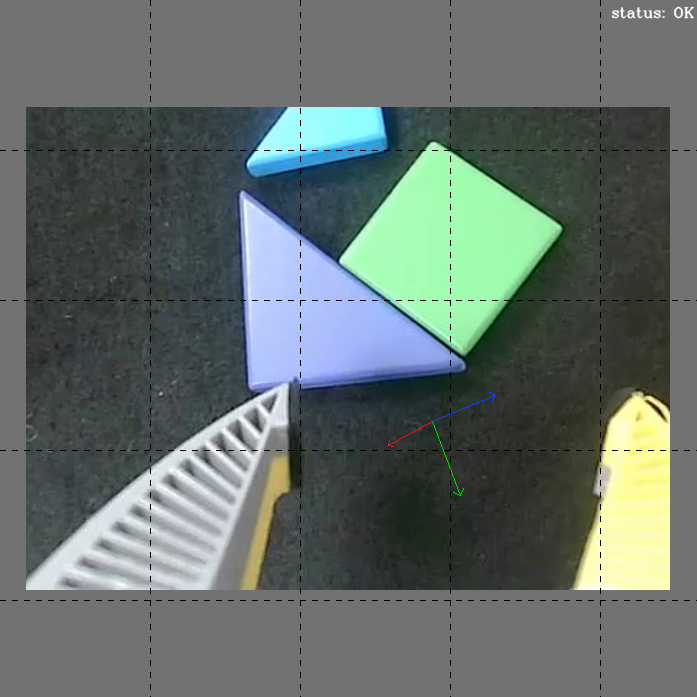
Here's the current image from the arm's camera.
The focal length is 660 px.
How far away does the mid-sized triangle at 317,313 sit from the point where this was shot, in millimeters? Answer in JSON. {"result_mm": 142}
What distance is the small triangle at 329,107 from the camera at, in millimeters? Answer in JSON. {"result_mm": 151}
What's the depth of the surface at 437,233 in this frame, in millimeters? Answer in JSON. {"result_mm": 141}
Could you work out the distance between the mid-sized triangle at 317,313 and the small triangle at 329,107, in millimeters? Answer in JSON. {"result_mm": 49}
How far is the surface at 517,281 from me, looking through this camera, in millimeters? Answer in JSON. {"result_mm": 137}
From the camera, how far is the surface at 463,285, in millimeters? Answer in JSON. {"result_mm": 138}
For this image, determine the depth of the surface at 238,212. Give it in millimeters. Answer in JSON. {"result_mm": 160}
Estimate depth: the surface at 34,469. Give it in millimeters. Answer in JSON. {"result_mm": 156}
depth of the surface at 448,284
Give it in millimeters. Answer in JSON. {"result_mm": 139}
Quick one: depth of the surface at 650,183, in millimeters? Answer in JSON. {"result_mm": 146}
